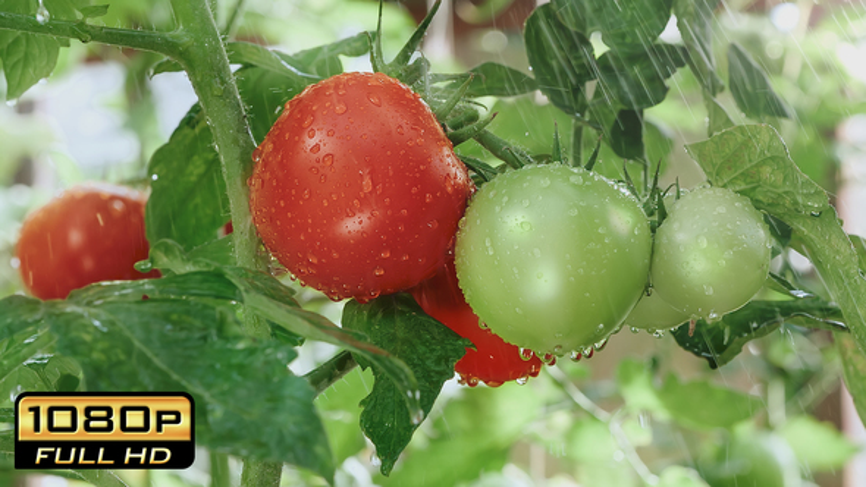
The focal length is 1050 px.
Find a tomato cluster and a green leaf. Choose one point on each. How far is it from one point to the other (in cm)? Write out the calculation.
Tomato cluster: pixel (508, 241), depth ≈ 32.1 cm
Green leaf: pixel (194, 364), depth ≈ 27.4 cm
Offset in the image plane ≈ 9.1 cm
Depth offset = 32.1 − 27.4 = 4.7 cm
Total distance = √(offset in the image plane² + depth offset²) = √(9.1² + 4.7²) = 10.2 cm
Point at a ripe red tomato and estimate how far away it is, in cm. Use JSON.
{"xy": [357, 188], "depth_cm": 32.7}
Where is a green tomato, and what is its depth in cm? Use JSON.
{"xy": [552, 257], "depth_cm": 31.7}
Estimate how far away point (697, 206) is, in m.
0.329
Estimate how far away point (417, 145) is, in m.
0.332
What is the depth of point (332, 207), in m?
0.329
